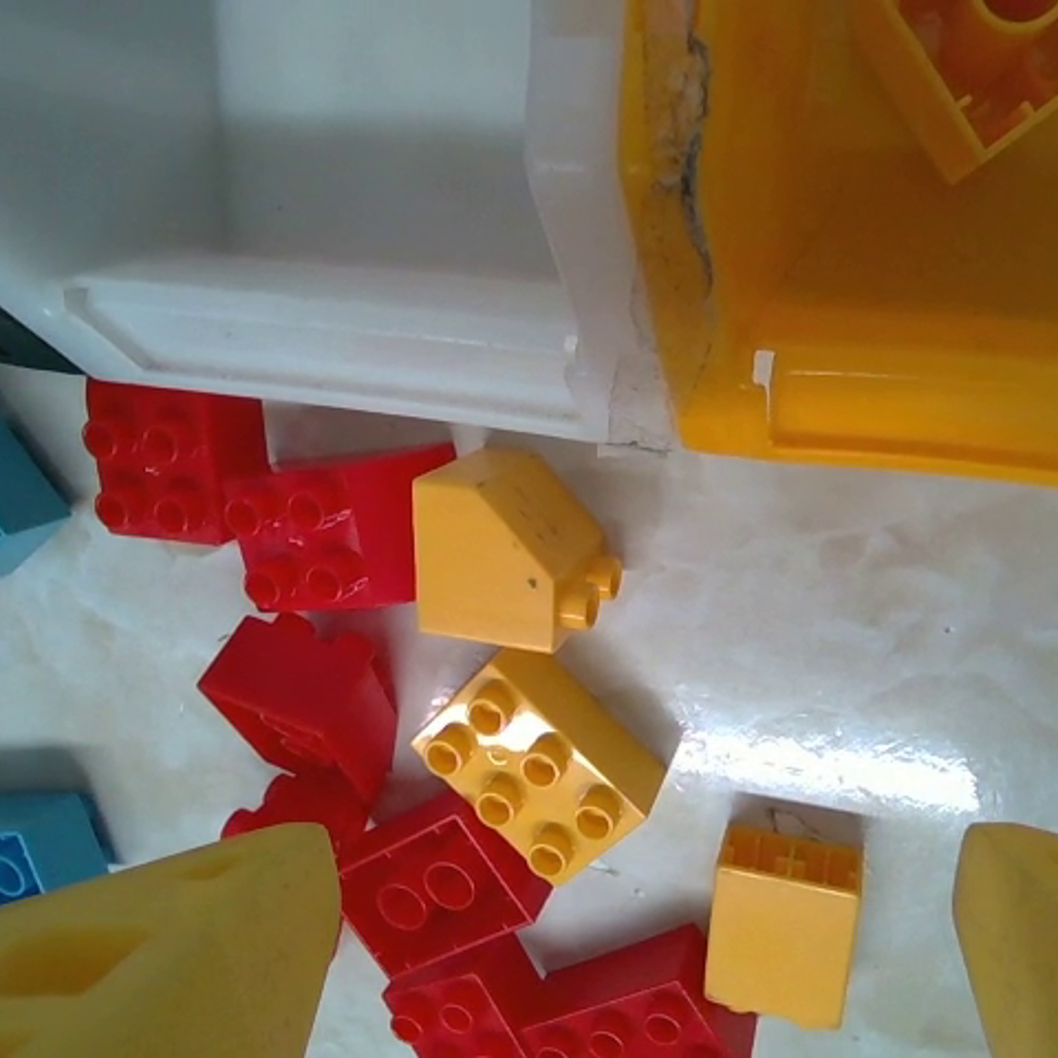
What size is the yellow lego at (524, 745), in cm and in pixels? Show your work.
True span ~ 4.6 cm
Edges: (466, 688), (618, 838)
Span in pixels = sqrt((618 - 466)**2 + (838 - 688)**2) = 214 px
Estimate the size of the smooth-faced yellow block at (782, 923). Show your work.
True span ~ 4.1 cm
Edges: (767, 1014), (797, 838)
Span in pixels = sqrt((797 - 767)**2 + (1014 - 838)**2) = 179 px
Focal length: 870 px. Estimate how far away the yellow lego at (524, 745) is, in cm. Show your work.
Distance from the camera = focal length * true span / span in pixels = 870 * 4.6 / 214 = 18.7 cm
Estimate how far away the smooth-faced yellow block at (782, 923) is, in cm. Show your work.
Distance from the camera = focal length * true span / span in pixels = 870 * 4.1 / 179 = 19.9 cm
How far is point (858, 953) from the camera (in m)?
0.205
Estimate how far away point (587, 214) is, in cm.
9.7
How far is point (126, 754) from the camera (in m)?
0.248
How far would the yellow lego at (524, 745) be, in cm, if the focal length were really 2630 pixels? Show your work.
Distance from the camera = focal length * true span / span in pixels = 2630 * 4.6 / 214 = 56.5 cm
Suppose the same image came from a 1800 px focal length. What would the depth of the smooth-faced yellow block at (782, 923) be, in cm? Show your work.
Distance from the camera = focal length * true span / span in pixels = 1800 * 4.1 / 179 = 41.2 cm
